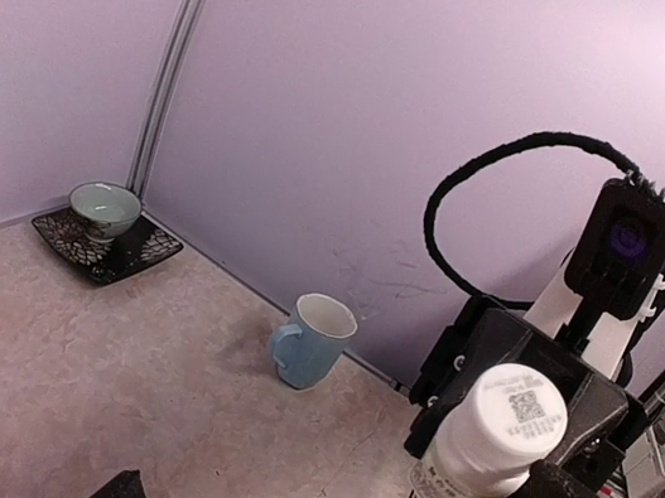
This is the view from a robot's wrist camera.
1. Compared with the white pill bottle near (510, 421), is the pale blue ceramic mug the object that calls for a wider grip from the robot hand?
Yes.
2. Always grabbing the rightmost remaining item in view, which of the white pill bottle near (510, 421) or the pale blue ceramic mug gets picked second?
The pale blue ceramic mug.
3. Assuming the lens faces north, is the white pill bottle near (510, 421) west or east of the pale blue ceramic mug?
East.
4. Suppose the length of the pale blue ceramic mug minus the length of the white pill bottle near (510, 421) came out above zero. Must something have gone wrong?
No.
